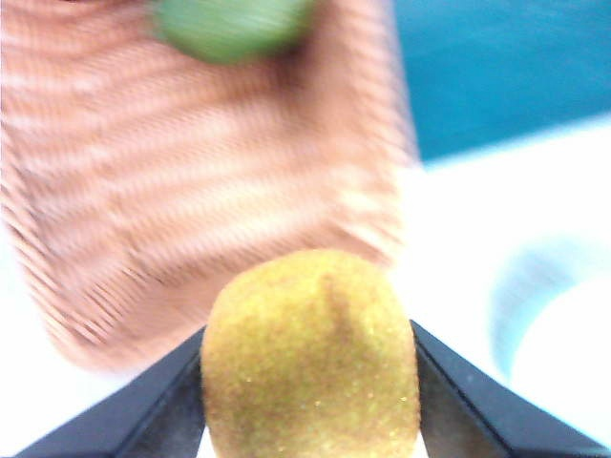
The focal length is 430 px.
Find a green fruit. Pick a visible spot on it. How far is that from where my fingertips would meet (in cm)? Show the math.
Where the fingertips would meet: pixel (316, 333), depth ≈ 12.3 cm
Green fruit: pixel (308, 353), depth ≈ 8.9 cm
Forward = object depth − fingertip depth = 8.9 − 12.3 = -3.4 cm
Right of the fingertips ≈ -0.2 cm
Down from the fingertips ≈ -0.4 cm
Distance = √(forward² + right² + down²) = √((-3.4)² + (-0.2)² + (-0.4)²) = 3.4 cm
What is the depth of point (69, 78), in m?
0.25
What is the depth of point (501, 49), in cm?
28.1
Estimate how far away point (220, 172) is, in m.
0.27
